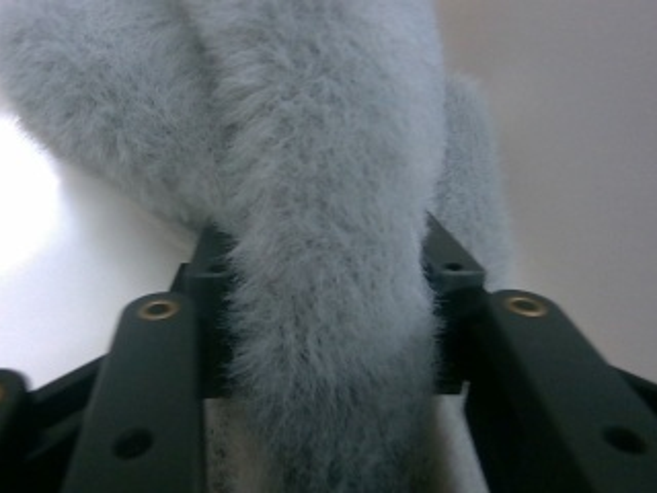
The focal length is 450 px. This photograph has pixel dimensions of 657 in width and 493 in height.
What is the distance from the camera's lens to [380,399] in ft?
0.251

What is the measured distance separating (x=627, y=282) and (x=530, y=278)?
1.98 inches

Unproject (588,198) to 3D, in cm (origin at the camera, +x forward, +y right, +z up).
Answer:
(20.3, 11.2, 2.1)

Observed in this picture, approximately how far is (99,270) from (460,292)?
0.103 metres

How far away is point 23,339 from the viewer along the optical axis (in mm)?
116

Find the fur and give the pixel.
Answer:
(315, 155)

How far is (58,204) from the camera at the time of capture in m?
0.128

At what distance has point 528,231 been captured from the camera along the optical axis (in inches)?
7.39

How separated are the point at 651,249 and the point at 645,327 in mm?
36

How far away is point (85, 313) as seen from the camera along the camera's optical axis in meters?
0.124

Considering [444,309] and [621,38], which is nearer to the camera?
[444,309]

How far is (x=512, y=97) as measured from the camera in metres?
0.200

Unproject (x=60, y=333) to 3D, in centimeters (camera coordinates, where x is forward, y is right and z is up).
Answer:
(12.0, -7.6, -2.5)

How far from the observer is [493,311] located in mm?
78

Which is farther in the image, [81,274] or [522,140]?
[522,140]

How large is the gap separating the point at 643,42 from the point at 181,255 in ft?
0.822

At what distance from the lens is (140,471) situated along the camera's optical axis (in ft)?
0.146
